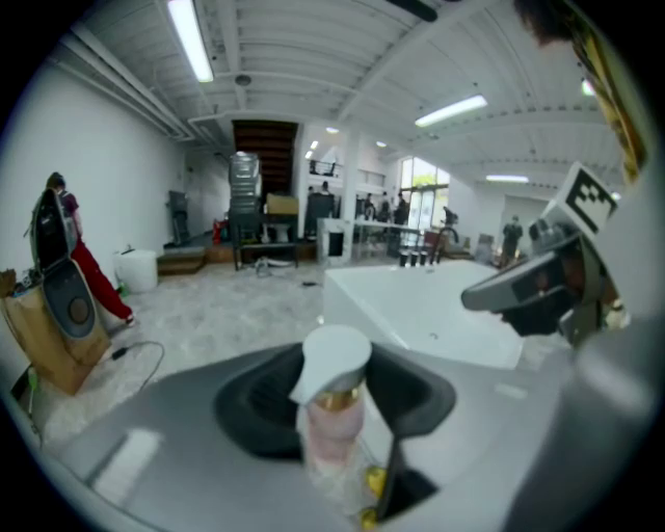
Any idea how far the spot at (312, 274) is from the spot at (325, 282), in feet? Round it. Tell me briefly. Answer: Looks like 5 ft.
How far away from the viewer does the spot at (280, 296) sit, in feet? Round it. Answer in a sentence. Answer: The spot at (280, 296) sits about 5 ft away.
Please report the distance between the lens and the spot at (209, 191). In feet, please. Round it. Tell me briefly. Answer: 12 ft or so.
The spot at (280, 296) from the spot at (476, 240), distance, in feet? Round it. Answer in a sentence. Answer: My estimate is 23 ft.
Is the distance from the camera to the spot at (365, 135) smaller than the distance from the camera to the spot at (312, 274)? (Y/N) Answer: N
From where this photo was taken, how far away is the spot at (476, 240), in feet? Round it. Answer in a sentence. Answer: That's 16 ft.
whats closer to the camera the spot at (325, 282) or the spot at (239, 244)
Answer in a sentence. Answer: The spot at (325, 282) is nearer the lens.
